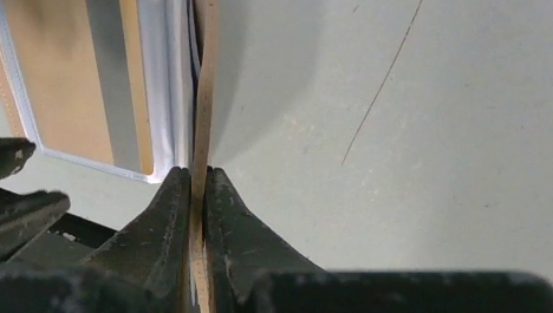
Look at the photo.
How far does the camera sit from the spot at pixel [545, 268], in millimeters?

207 millimeters

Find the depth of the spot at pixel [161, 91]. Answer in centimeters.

18.1 centimeters

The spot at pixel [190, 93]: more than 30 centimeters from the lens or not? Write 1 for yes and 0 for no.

0

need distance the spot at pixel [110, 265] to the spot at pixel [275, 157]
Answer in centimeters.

12.6 centimeters

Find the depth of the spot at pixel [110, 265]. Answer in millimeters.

77 millimeters

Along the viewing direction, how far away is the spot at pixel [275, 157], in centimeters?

20.0 centimeters

